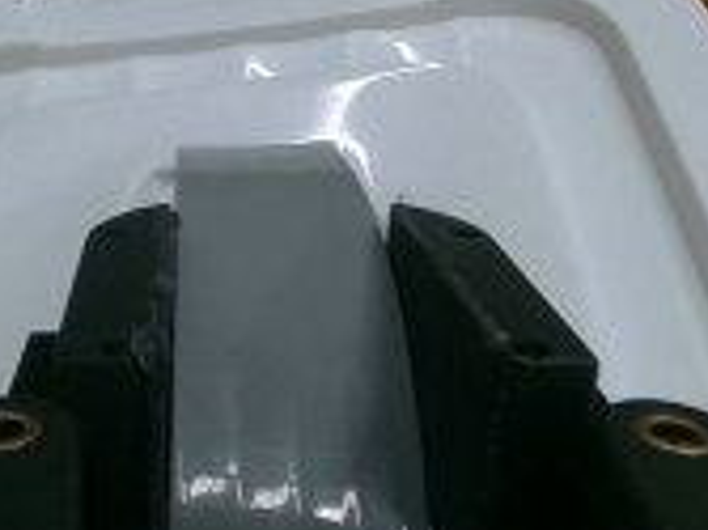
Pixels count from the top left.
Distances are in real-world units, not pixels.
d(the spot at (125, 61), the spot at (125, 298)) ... 12.1 centimetres
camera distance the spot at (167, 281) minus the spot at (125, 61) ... -9.9 centimetres
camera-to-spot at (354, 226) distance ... 10.7 centimetres
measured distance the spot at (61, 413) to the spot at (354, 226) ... 4.6 centimetres
